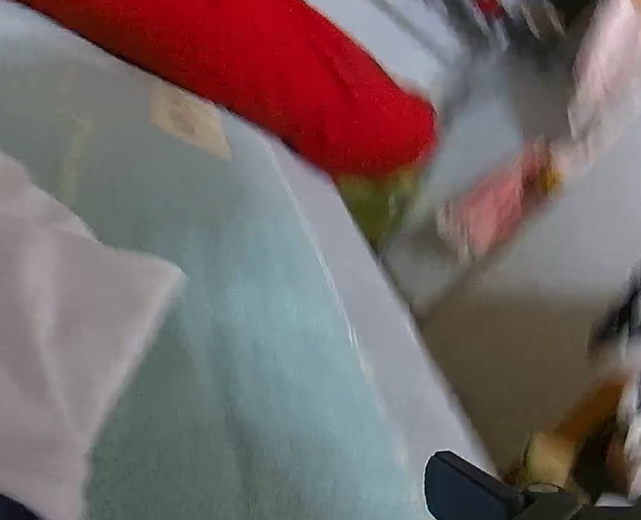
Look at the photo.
Question: What's the depth of the teal blanket seen at (255, 378) in this frame? Answer in centimeters. Roughly is fine.
Answer: 21 centimeters, roughly.

Question: At what distance from the camera does the spot at (619, 303) appear? Answer in centimeters. Roughly is fine.
Answer: Approximately 77 centimeters.

Question: I wonder if the spot at (386, 29) is further away from the camera than the spot at (270, 508). True or false?
Answer: True.

Question: How far into the scene is the spot at (559, 162), counting from the camera? Answer in centimeters. Roughly is fine.
Answer: 143 centimeters from the camera.

